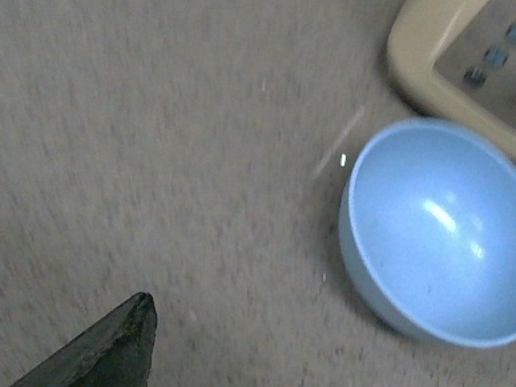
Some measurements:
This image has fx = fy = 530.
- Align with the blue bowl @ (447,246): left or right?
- right
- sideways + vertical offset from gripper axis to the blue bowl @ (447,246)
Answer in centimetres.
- 7.3 centimetres right / 12.5 centimetres down
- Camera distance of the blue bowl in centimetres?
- 35.1 centimetres
